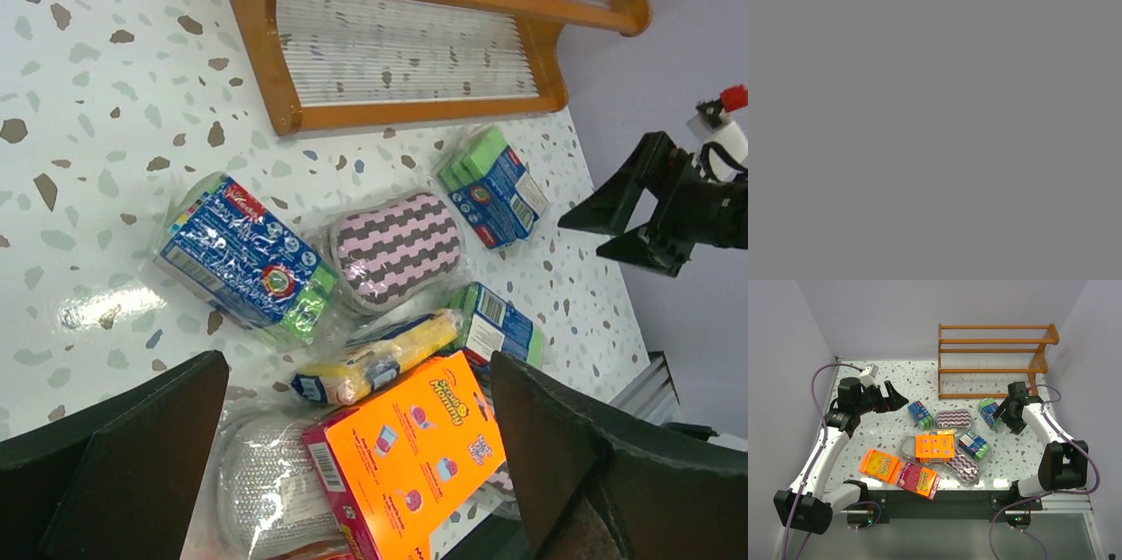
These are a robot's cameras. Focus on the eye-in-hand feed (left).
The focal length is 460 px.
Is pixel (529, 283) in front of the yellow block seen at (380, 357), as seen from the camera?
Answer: No.
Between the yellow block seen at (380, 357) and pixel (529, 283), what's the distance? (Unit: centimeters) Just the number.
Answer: 33.6
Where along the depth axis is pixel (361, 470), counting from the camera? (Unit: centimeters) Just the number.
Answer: 30.7
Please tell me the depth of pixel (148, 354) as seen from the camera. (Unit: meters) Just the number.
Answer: 0.334
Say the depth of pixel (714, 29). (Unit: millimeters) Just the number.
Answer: 617
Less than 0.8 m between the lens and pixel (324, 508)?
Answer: Yes.
